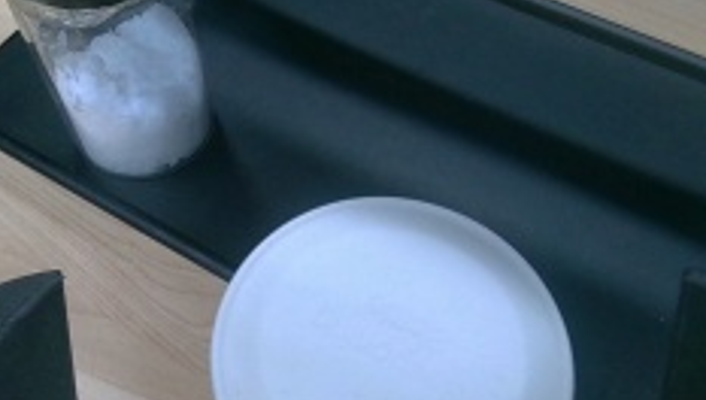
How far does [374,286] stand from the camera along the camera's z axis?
0.119 m

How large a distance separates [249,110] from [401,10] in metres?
0.104

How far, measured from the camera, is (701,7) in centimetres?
39.1

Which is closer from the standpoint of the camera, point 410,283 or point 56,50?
point 410,283

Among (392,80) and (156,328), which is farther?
(392,80)

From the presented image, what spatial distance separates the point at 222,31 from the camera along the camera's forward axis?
35.1cm

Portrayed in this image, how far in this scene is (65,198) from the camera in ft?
0.988

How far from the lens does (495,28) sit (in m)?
0.360

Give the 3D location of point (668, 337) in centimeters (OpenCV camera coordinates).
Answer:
(12.6, 5.6, 27.0)

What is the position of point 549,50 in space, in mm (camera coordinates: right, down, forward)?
(100, -76, 353)

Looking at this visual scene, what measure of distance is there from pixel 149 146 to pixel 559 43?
0.215 meters

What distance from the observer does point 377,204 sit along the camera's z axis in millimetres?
130

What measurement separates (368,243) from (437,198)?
0.590 feet

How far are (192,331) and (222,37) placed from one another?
162 mm

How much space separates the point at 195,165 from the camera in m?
0.302

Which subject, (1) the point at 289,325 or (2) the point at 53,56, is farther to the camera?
(2) the point at 53,56

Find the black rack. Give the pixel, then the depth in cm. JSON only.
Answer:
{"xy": [598, 113], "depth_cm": 33.2}

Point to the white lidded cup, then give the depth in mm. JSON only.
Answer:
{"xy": [392, 377], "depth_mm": 111}

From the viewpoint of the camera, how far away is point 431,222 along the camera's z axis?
0.129 meters
